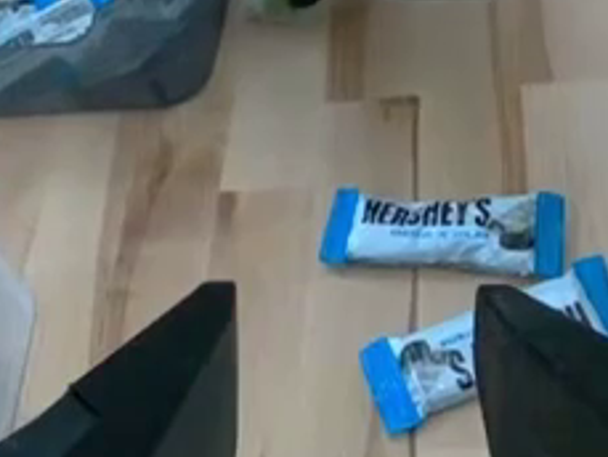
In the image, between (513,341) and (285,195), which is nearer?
(513,341)

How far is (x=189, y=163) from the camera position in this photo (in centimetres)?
39.2

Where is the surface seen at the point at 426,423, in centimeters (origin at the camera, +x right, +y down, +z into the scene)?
(4.2, 6.8, 30.7)

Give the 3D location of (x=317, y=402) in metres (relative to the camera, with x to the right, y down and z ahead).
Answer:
(0.005, 0.063, 0.321)

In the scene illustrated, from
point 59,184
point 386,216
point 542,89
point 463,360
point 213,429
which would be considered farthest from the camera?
point 59,184

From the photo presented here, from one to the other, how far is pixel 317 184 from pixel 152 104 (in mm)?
97

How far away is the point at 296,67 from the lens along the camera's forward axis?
0.405 meters

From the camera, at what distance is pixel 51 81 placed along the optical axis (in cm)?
40.3

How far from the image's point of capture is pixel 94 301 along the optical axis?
1.203 ft

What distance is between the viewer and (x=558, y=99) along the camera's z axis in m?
0.360

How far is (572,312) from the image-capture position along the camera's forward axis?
0.304m

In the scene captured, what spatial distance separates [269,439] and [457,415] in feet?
0.224

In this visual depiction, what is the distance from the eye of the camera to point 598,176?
1.109ft

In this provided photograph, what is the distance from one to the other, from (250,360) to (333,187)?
0.081 m

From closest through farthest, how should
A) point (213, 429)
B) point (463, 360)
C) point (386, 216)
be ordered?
point (213, 429)
point (463, 360)
point (386, 216)

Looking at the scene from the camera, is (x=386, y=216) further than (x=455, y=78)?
No

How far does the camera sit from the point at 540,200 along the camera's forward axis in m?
0.329

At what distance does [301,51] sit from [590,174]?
147 millimetres

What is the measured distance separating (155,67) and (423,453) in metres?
0.205

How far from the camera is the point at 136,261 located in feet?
1.219

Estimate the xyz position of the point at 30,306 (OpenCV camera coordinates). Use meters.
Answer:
(-0.118, 0.034, 0.372)

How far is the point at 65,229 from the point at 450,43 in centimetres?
19.4

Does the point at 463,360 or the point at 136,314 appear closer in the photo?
the point at 463,360
